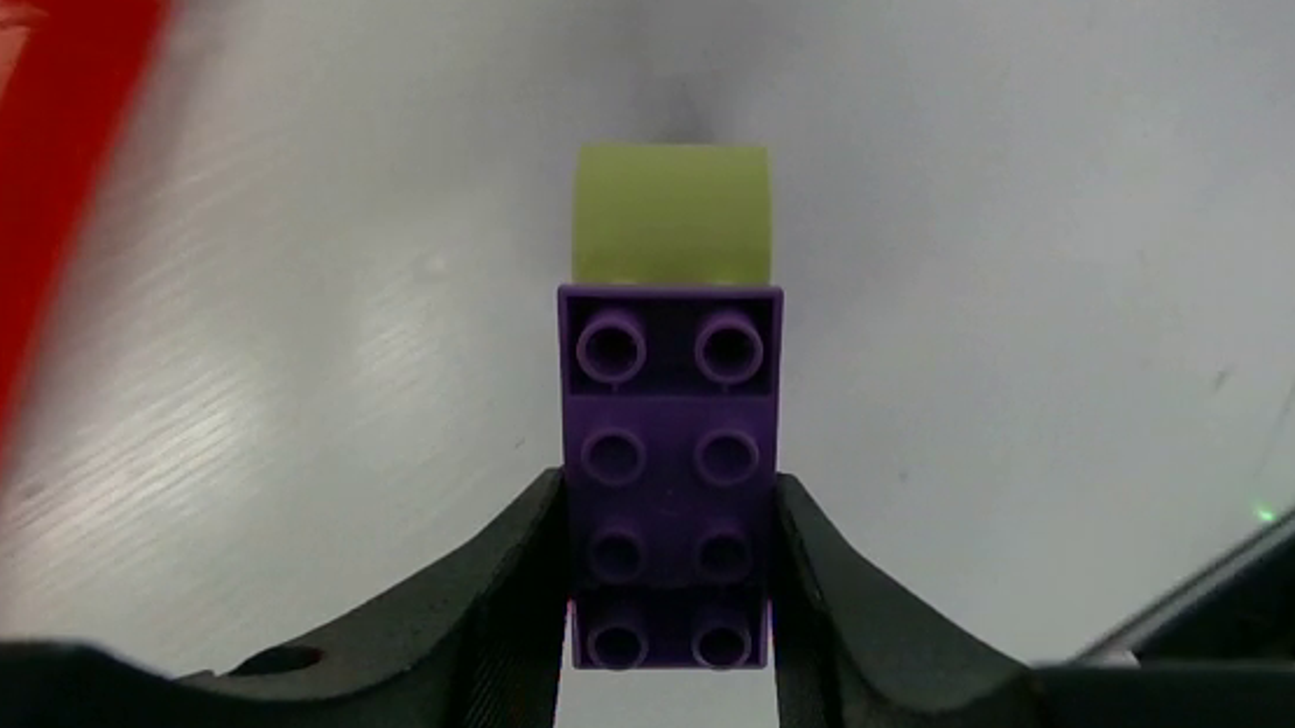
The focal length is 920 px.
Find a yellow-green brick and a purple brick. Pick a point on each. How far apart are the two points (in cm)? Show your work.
Yellow-green brick: at (661, 213), depth ≈ 13.8 cm
Purple brick: at (668, 369), depth ≈ 12.9 cm
Gap across the image ≈ 2.4 cm
Depth gap = 13.8 - 12.9 = 0.9 cm
Distance = √(gap across the image² + depth gap²) = √(2.4² + 0.9²) = 2.6 cm
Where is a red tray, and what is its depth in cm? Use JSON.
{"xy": [61, 31], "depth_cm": 15.3}
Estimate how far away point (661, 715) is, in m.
0.313
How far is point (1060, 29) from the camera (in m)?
0.258
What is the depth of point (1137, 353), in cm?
32.1
